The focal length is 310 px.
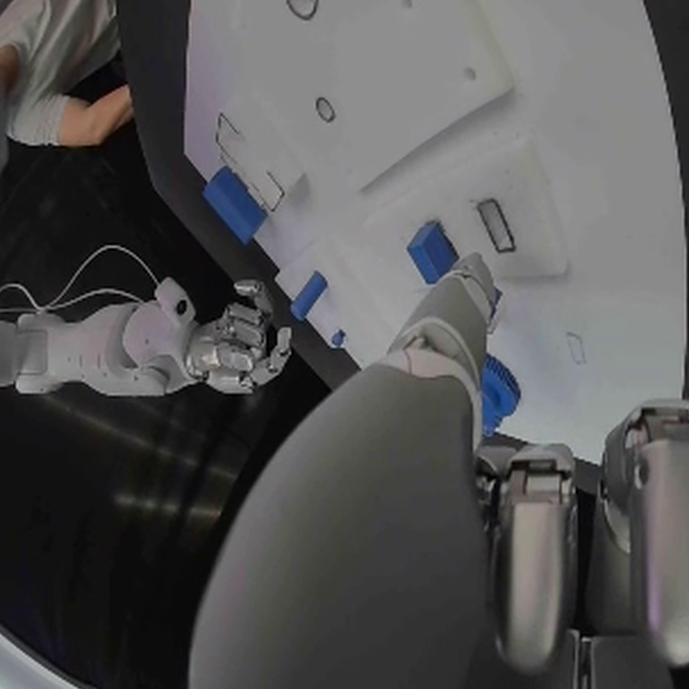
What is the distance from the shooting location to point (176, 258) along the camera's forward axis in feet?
2.775

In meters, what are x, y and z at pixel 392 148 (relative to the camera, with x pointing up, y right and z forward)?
(0.075, 0.019, 0.139)

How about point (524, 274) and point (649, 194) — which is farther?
point (524, 274)

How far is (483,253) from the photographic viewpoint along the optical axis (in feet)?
0.462

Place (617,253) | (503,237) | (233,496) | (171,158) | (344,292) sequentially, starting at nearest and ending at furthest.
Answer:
(617,253), (503,237), (344,292), (171,158), (233,496)

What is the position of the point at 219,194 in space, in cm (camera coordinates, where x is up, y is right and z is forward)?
(10.9, -11.5, 26.7)

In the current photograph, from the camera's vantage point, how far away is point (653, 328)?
94 mm

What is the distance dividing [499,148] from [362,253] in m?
0.131

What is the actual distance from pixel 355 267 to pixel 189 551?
1.205 meters

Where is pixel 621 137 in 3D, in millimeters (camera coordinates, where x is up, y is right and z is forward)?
(63, 87, 69)

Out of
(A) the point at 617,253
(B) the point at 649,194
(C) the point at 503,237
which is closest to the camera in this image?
(B) the point at 649,194

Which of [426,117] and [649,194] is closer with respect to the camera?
[649,194]

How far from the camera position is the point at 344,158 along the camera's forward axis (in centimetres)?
16.5

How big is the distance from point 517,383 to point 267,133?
222 mm

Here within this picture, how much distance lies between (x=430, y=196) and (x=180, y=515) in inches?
47.90

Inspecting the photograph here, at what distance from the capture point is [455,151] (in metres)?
0.125

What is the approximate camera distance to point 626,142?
0.069 meters

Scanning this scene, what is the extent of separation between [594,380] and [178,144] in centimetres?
46.1

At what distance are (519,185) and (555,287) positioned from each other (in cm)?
4.9

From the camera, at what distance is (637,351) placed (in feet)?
0.351

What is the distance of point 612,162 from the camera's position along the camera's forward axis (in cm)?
7.7

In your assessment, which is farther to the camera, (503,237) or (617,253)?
(503,237)

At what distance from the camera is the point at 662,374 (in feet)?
0.326
